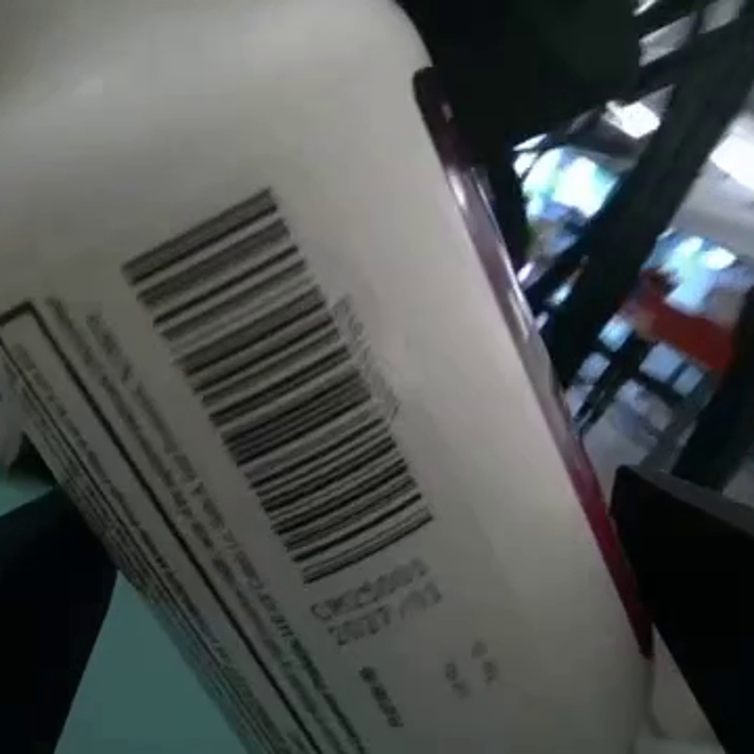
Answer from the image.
1. left/right distance from the fingertips to the white bottle
Should be 18 millimeters to the left.
2. wrist camera vertical offset from the gripper's centerline to the white bottle
Moving 44 millimeters up aligns it.
